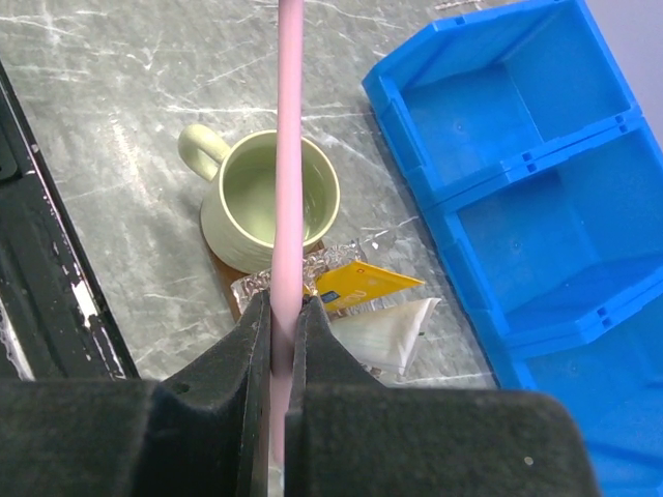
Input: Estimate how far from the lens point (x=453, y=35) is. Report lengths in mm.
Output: about 434 mm
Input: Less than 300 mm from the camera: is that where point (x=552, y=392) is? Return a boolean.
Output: false
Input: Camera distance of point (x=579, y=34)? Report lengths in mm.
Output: about 494 mm
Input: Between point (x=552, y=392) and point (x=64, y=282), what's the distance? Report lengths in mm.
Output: about 505 mm
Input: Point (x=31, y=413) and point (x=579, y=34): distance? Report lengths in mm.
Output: about 596 mm
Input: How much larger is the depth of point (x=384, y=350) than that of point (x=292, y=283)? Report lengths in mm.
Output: about 153 mm
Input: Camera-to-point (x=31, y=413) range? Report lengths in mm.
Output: about 31 mm
